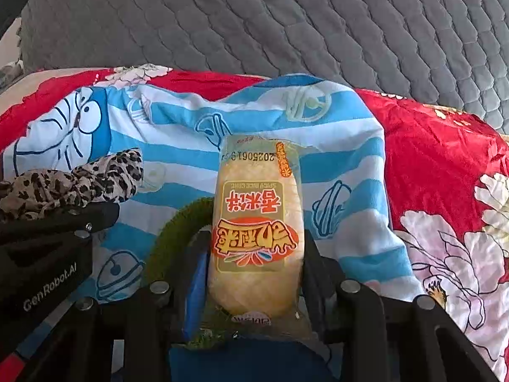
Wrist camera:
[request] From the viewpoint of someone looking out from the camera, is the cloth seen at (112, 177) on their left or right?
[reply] left
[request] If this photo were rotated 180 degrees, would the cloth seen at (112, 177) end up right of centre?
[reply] yes
